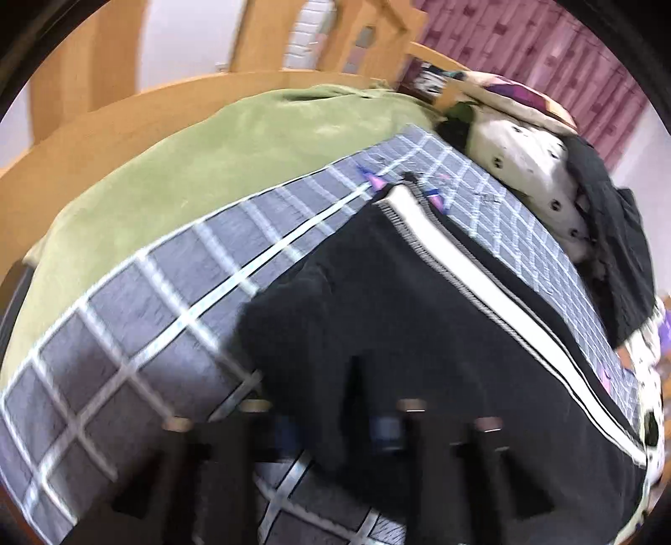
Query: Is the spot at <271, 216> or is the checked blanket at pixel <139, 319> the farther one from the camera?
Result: The spot at <271, 216> sits farther back.
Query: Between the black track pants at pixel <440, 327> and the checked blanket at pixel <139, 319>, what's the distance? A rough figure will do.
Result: roughly 6 inches
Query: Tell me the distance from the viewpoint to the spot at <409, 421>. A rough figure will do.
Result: Its depth is about 3 inches.
